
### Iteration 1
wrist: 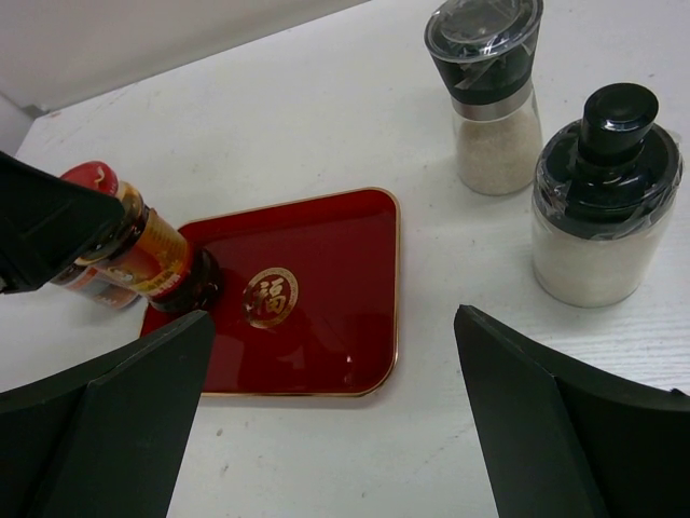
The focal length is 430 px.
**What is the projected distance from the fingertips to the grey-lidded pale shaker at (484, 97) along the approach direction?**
0.151 m


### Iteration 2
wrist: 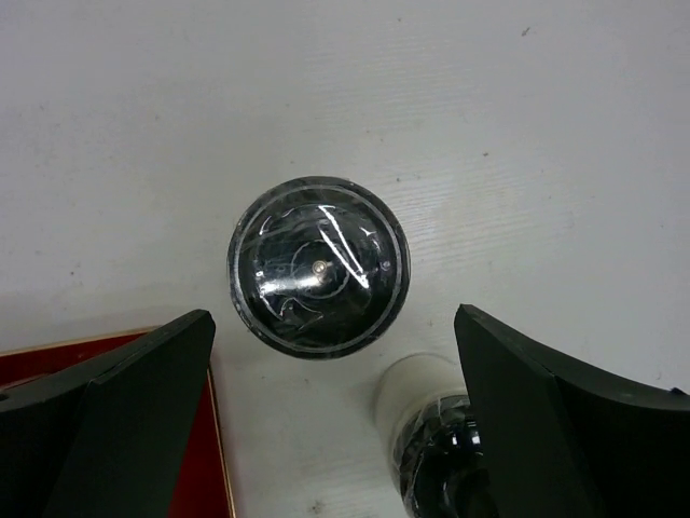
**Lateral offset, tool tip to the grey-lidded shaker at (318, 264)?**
0.004 m to the left


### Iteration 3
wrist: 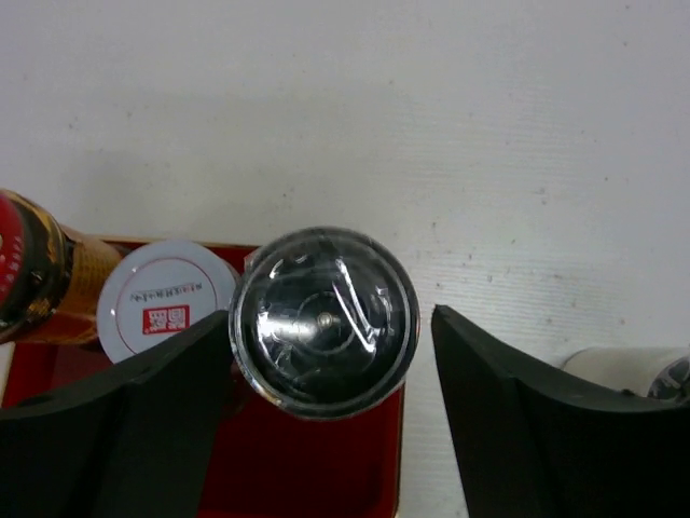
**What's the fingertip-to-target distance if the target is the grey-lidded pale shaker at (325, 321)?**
0.012 m

